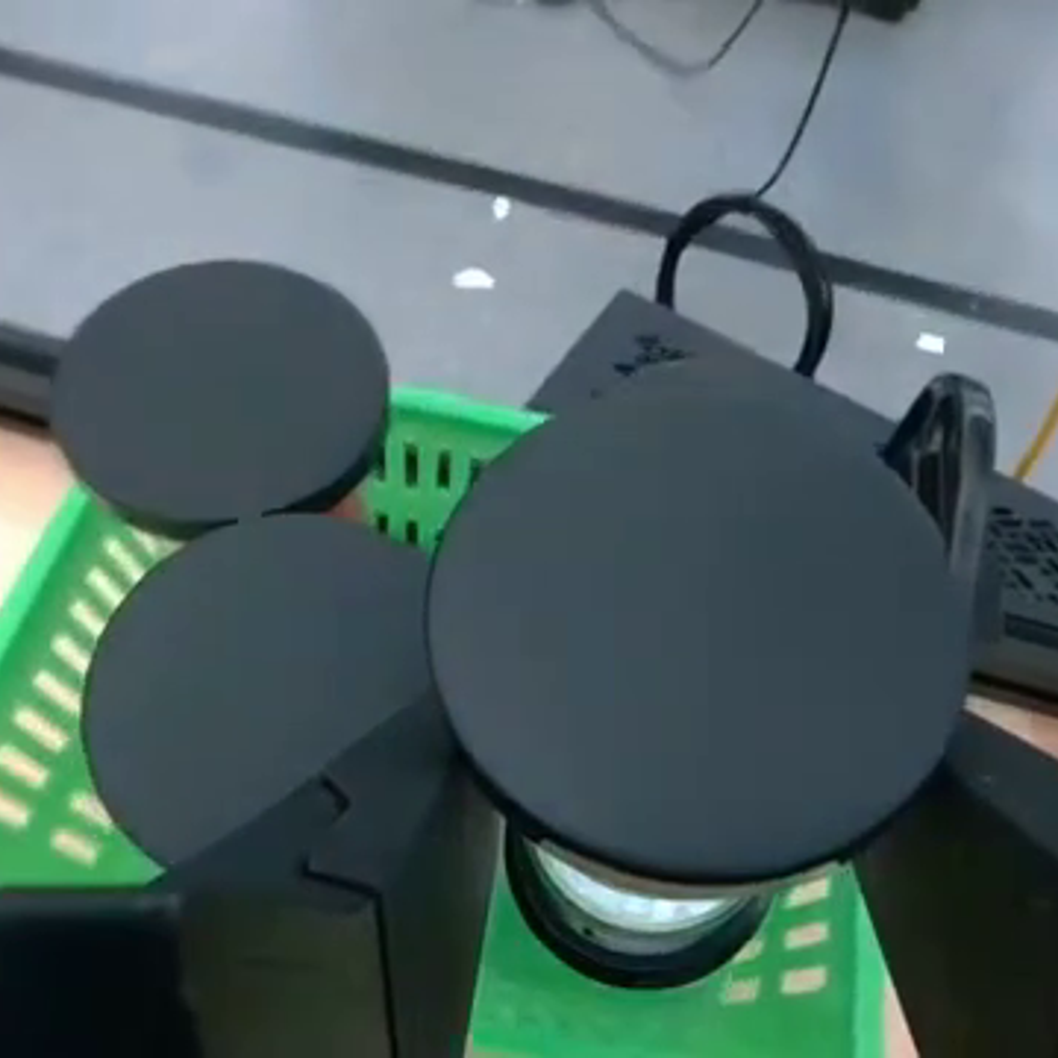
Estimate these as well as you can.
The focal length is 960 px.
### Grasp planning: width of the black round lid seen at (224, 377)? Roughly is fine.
roughly 0.05 metres

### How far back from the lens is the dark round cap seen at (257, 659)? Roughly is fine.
roughly 0.12 metres

